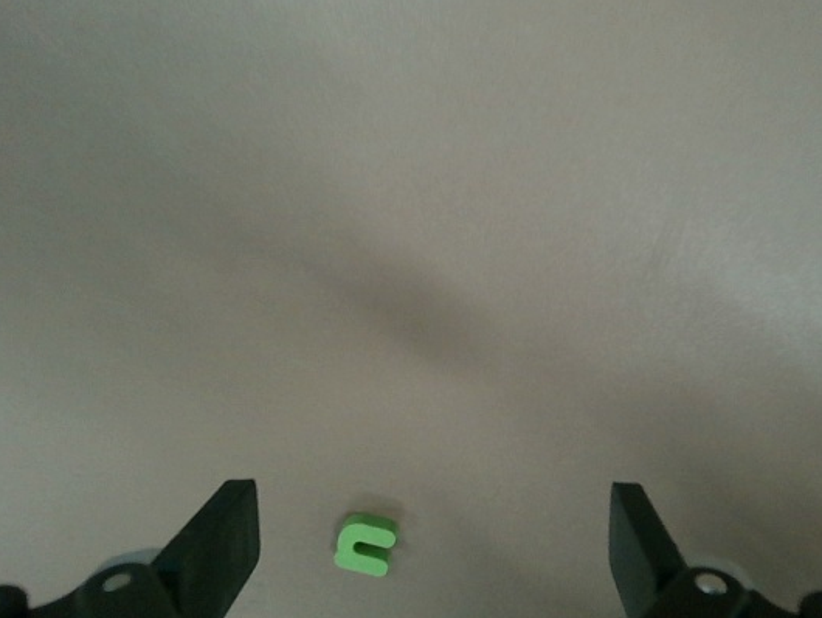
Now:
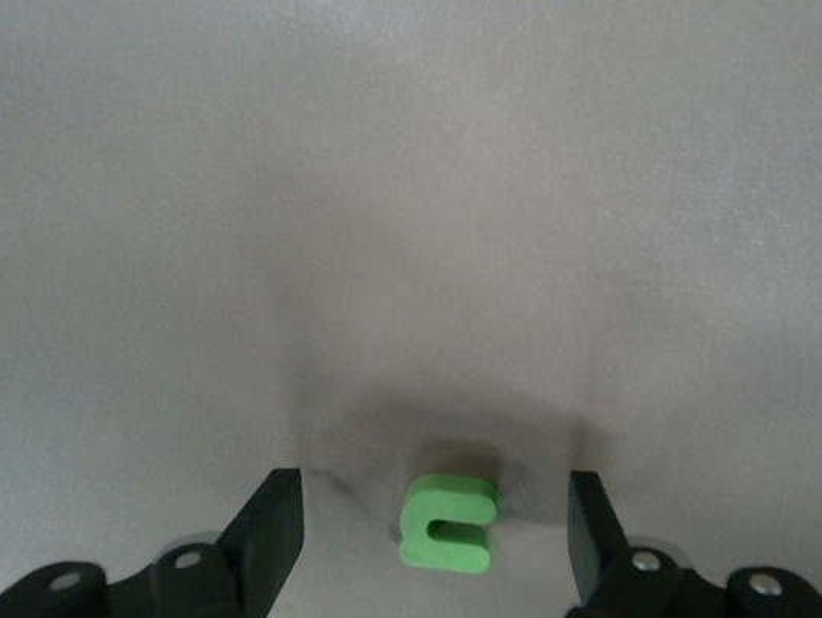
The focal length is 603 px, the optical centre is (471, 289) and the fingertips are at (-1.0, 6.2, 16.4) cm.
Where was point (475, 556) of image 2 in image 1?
[379, 565]
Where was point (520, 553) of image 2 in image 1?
[408, 567]
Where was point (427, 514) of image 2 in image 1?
[354, 538]
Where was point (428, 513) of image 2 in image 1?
[355, 537]
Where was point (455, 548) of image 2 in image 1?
[369, 560]
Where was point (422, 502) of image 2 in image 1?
[351, 530]
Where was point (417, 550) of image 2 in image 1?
[346, 559]
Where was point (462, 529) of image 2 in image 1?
[374, 549]
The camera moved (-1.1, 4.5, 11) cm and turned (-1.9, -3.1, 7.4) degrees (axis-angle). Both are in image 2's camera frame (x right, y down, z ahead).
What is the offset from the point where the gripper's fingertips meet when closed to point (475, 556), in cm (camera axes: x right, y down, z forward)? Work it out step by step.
Match in image 1: (379, 565)
Lens distortion: small
Without the rotation = (379, 565) rotated by (1.9, 3.1, -7.4) degrees = (447, 547)
Disparity in x = 447 - 475 = -28 px
Pixels from centre = 447 - 471 = -24 px
Depth = (focal length * move right - pixels from centre * move ahead) / disparity = (603 * (-1.1) - (-24) * 11) / (-28) = (-663.3 - (-264)) / (-28) = -399.3 / (-28) = 14.3 cm
Right of the camera = (x - centre x) * depth / focal length = (475 - 471) * 14.3 / 603 = 0.1 cm
Down from the camera = (y - centre y) * depth / focal length = (556 - 289) * 14.3 / 603 = 6.3 cm
From the fingertips = (right, down, depth) - fingertips = (0.1, 6.3, 14.3) - (-1.0, 6.2, 16.4) = (1.1, 0.1, -2.1) cm
Between the fingers? yes
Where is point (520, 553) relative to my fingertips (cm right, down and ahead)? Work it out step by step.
Match in image 1: (408, 567)
Lens distortion: small
Without the rotation = (408, 567) rotated by (1.9, 3.1, -7.4) degrees = (476, 546)
Disparity in x = 476 - 520 = -44 px
Pixels from centre = 476 - 471 = 5 px
Depth = (focal length * move right - pixels from centre * move ahead) / disparity = (603 * (-1.1) - 5 * 11) / (-44) = (-663.3 - 55) / (-44) = -718.3 / (-44) = 16.3 cm
Right of the camera = (x - centre x) * depth / focal length = (520 - 471) * 16.3 / 603 = 1.3 cm
Down from the camera = (y - centre y) * depth / focal length = (553 - 289) * 16.3 / 603 = 7.1 cm
From the fingertips = (right, down, depth) - fingertips = (1.3, 7.1, 16.3) - (-1.0, 6.2, 16.4) = (2.3, 0.9, -0.1) cm
Between the fingers? maybe
